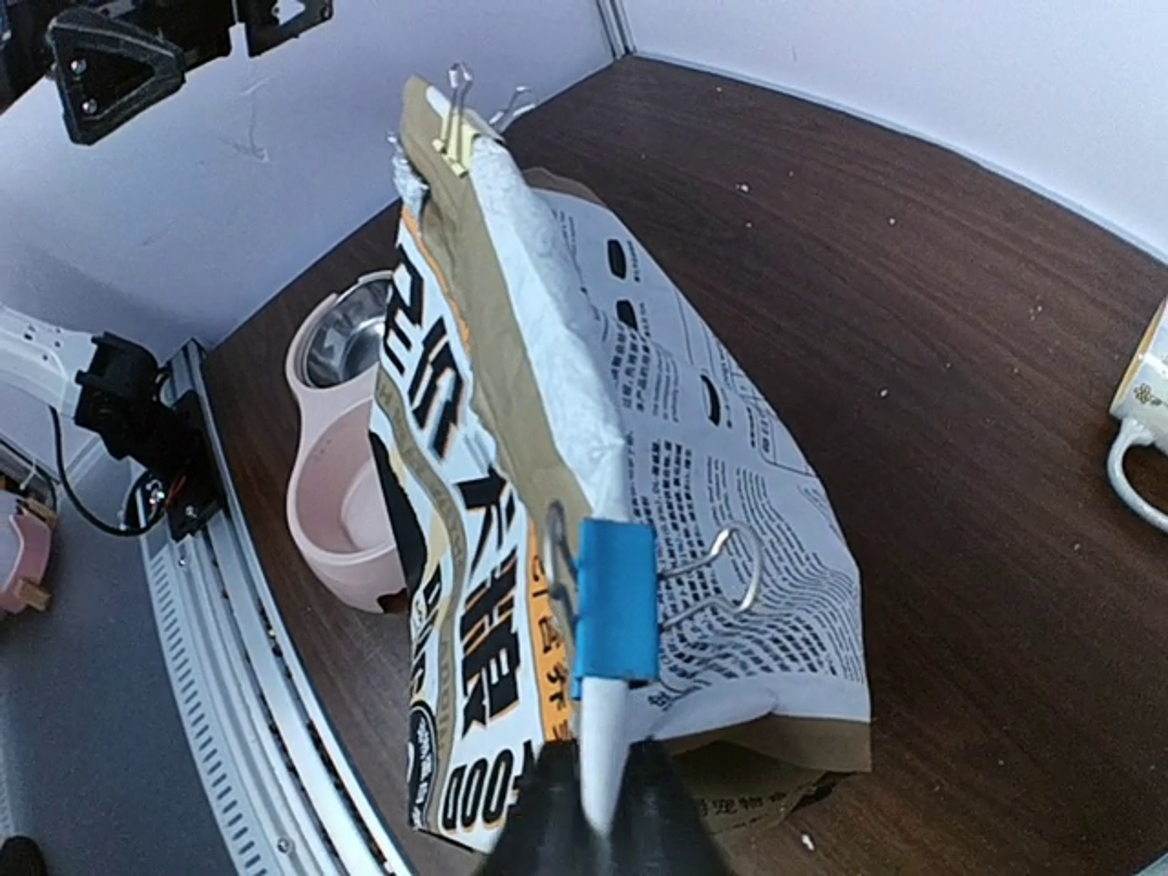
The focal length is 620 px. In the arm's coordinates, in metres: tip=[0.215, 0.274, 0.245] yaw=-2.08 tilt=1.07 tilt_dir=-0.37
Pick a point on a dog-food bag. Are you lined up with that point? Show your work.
Dog-food bag: pixel (548, 457)
Spot straight below the gripper: (602, 765)
Offset right in the picture ≈ -0.004 m
Offset up in the picture ≈ 0.052 m
Picture right, in the arm's axes = (cos(yaw), sin(yaw)) = (cos(-2.08), sin(-2.08)) = (-0.487, -0.873)
Picture up, in the arm's axes = (-sin(yaw), cos(yaw)) = (0.873, -0.487)
Move = offset right × picture right + offset up × picture up = -0.004 × (-0.487, -0.873) + 0.052 × (0.873, -0.487) = (0.047, -0.022) m
Target = tip + move = (0.215, 0.274) + (0.047, -0.022) = (0.262, 0.252) m
Length of the move = √(0.047² + (-0.022)²) = 0.052 m
Lined up (within 0.02 m)? 0.052 ≥ 0.02, so no
